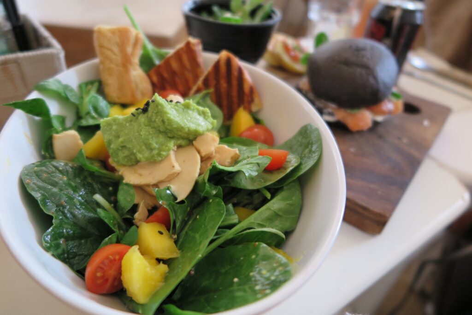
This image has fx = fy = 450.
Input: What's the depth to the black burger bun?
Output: 431 mm, roughly.
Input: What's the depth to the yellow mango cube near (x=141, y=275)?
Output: 248 mm, roughly.
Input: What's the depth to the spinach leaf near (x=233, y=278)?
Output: 250 mm, roughly.
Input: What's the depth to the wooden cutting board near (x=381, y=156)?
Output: 425 mm, roughly.
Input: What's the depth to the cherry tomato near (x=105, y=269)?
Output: 252 mm, roughly.
